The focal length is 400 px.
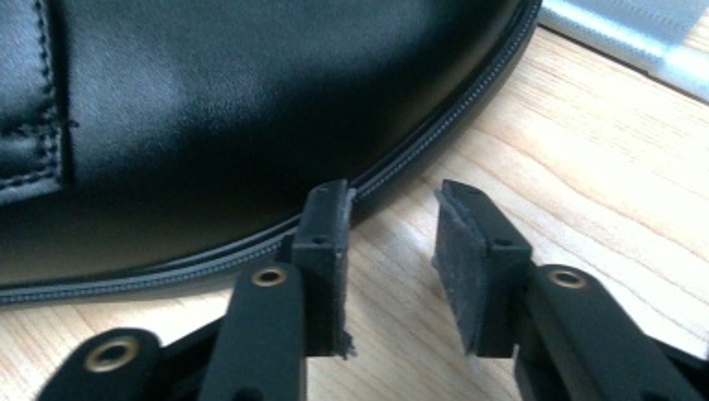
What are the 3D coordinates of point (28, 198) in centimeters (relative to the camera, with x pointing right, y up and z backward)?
(-6.9, 0.0, -8.4)

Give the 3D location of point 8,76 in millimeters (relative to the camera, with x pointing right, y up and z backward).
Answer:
(-70, 25, -81)

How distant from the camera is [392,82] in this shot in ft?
0.307

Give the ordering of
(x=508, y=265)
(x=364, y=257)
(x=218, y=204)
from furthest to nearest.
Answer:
(x=364, y=257) > (x=218, y=204) > (x=508, y=265)

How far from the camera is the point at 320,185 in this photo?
9.5 centimetres

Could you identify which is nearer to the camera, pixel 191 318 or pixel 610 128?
pixel 191 318

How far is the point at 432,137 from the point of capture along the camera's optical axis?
10.1cm

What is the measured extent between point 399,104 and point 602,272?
0.249 feet

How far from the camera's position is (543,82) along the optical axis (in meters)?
0.143

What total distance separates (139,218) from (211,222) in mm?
15

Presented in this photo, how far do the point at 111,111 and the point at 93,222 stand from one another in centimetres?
2.5

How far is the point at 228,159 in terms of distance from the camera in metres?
0.089

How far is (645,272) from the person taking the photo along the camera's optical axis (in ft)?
0.368

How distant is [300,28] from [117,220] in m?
0.060

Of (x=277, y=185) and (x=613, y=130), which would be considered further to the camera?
(x=613, y=130)

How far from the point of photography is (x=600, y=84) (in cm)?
14.1

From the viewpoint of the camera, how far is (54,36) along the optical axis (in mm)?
81

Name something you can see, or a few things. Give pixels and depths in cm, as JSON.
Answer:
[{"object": "welt", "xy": [444, 128], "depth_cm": 10.3}]
